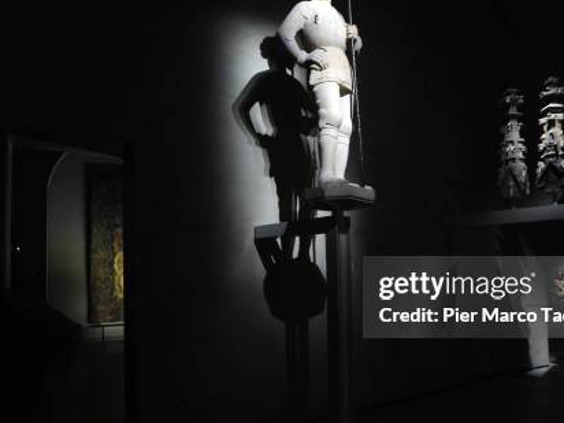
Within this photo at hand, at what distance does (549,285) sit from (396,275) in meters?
1.49

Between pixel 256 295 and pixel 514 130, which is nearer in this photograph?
pixel 256 295

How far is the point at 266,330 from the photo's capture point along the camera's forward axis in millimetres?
3053

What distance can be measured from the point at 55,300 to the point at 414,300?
396cm

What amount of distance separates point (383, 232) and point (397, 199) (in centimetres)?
28

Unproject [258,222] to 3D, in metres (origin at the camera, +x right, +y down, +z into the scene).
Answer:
(-0.15, 0.07, 3.09)

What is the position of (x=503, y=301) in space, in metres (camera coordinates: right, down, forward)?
(1.91, 0.78, 4.32)

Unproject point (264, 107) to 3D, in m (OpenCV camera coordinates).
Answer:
(-0.11, -0.65, 3.14)

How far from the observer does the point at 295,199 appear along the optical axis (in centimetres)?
322

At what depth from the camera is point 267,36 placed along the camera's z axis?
3223 millimetres

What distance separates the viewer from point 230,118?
3.02 metres

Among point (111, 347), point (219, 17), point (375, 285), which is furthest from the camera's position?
point (111, 347)

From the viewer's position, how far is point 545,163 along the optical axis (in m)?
3.86

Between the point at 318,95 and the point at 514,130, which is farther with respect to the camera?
the point at 514,130

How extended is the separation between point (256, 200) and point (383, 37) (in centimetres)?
176

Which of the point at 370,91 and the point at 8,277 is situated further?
the point at 370,91

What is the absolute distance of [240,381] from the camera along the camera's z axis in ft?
9.63

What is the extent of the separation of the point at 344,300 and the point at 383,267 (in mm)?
1155

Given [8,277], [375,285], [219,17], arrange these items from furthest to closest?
[375,285]
[219,17]
[8,277]

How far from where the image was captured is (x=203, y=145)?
291 cm

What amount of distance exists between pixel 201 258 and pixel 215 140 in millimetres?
694

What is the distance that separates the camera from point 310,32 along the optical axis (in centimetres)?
266

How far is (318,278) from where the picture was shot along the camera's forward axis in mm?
3235
